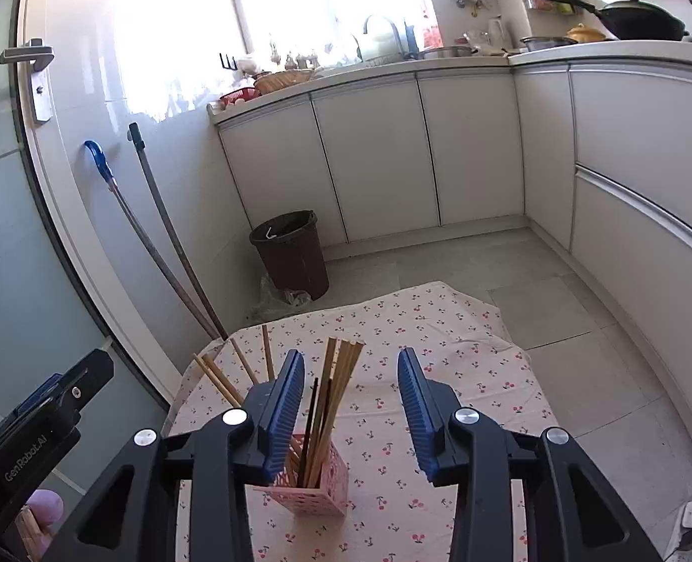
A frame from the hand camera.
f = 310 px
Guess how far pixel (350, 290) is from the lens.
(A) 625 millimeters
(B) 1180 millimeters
(B) 1180 millimeters
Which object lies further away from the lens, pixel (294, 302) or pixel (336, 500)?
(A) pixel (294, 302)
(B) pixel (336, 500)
(A) pixel (294, 302)
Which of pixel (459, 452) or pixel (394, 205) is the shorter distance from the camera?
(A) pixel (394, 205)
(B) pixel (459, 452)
(B) pixel (459, 452)
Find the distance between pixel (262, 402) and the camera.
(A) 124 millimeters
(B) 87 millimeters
(B) 87 millimeters
